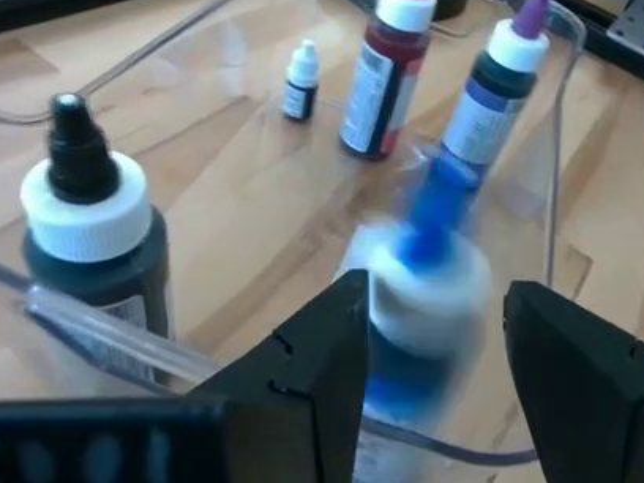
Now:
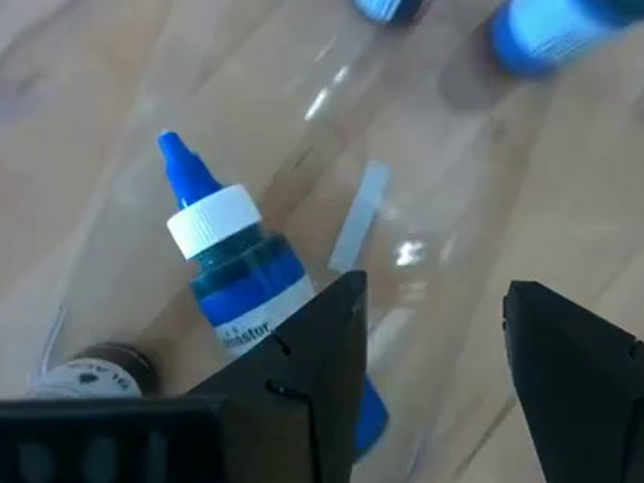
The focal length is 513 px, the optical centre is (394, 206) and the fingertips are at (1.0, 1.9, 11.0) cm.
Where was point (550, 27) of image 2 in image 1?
[469, 129]
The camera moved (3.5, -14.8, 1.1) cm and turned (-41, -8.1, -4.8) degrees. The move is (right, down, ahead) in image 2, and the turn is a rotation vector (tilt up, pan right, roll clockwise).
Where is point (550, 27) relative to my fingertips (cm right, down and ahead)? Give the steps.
Same point in image 1: (469, 129)
Lens distortion: small
With the camera's turn undone = (469, 129) rotated by (41, 8.1, 4.8) degrees = (642, -396)
Disparity in y = -396 − 27 = -423 px
Pixels from centre = -396 − 206 = -602 px
Depth = (focal length × move down − pixels from centre × move ahead) / disparity = (513 × (-14.8) − (-602) × 1.1) / (-423) = (-7592.4 − (-662.2)) / (-423) = -6930.2 / (-423) = 16.4 cm
Right of the camera = (x − centre x) × depth / focal length = (550 − 394) × 16.4 / 513 = 5.0 cm
Down from the camera = (y − centre y) × depth / focal length = (27 − 206) × 16.4 / 513 = -5.7 cm
Offset = (right, down, depth) − fingertips = (5.0, -5.7, 16.4) − (1.0, 1.9, 11.0) = (4.0, -7.6, 5.4) cm
Would closing now pinch that exact spot? no
